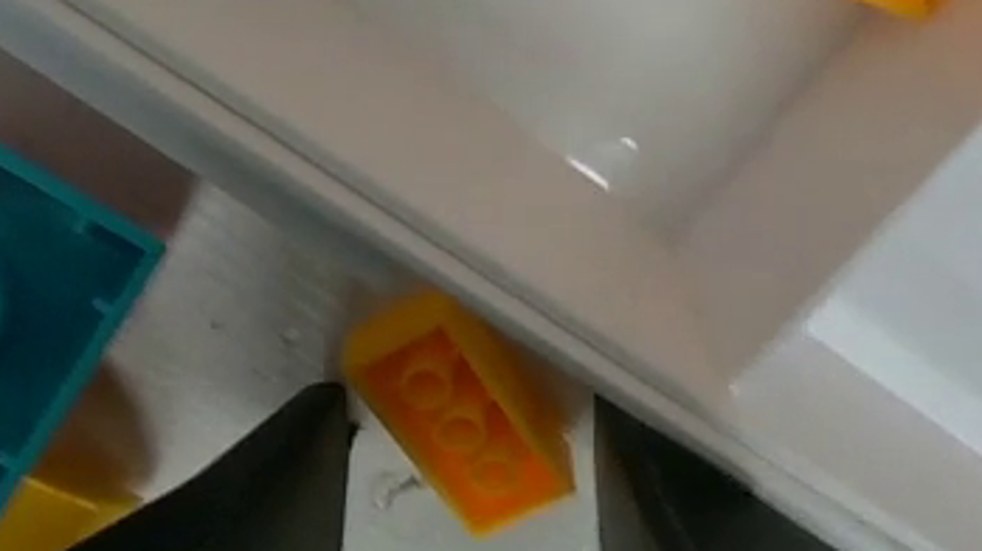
Lateral offset, tool tip to the small orange brick located at (451, 392) (mm)? Reply in plain English.
For the small orange brick located at (451, 392): 2 mm to the left.
